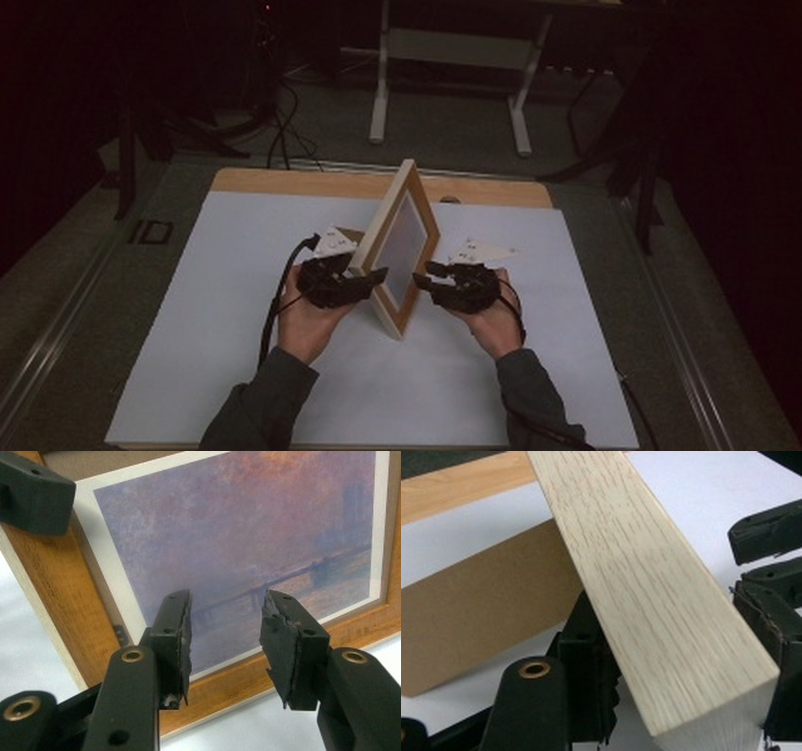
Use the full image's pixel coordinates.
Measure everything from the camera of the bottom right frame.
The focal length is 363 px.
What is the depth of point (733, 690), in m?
0.062
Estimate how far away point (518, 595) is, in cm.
20.7
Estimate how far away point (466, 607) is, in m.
0.209
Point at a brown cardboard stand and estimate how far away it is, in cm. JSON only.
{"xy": [446, 617], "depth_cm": 21.1}
